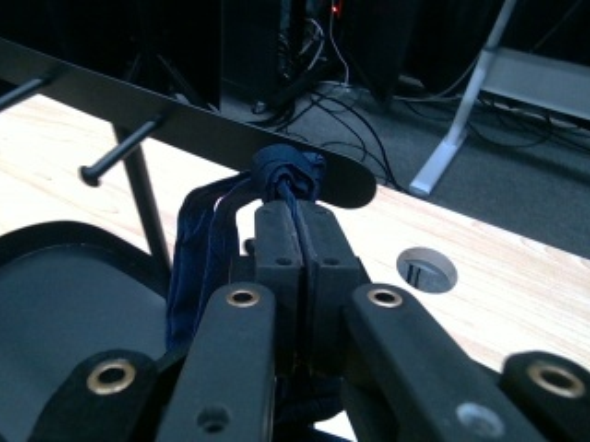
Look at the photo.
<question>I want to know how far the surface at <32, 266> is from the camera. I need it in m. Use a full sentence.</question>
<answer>From where the picture was taken, the surface at <32, 266> is about 0.321 m away.</answer>
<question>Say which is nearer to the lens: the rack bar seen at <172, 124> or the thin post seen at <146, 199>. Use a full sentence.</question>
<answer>Comparing how far the rack bar seen at <172, 124> and the thin post seen at <146, 199> are from the camera, the nearer is the rack bar.</answer>
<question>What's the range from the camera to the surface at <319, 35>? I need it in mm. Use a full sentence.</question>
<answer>Relative to the camera, the surface at <319, 35> sits at a depth of 1749 mm.</answer>
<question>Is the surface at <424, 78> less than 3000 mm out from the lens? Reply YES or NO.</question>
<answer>YES</answer>
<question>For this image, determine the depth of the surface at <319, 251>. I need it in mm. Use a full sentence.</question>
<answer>The distance between the lens and the surface at <319, 251> is 84 mm.</answer>
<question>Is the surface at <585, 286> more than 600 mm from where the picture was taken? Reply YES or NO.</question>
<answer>NO</answer>
